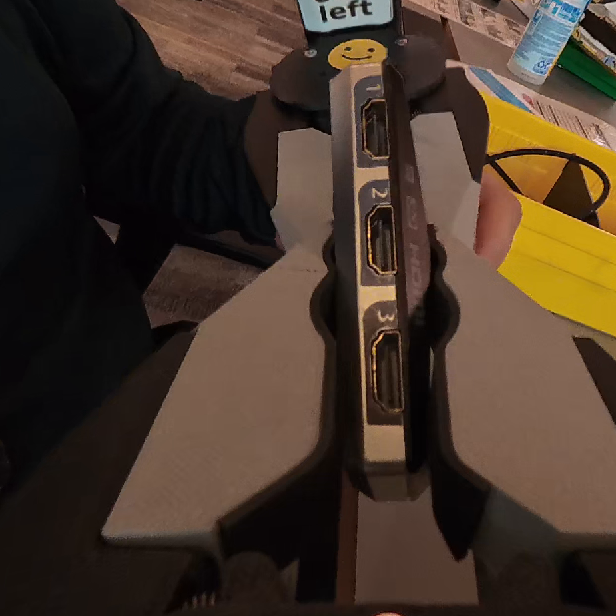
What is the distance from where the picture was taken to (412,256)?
4.15 inches

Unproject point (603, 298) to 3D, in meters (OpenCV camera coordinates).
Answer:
(0.275, -0.009, 0.454)

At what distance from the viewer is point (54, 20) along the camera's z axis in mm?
341

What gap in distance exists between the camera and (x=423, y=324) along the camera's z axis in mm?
104

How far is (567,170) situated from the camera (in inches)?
22.10

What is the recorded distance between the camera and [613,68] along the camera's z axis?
987 millimetres

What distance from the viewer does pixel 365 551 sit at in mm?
288

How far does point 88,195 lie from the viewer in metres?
0.458

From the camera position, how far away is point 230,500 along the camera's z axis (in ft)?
0.231

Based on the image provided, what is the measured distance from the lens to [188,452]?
3.05 inches
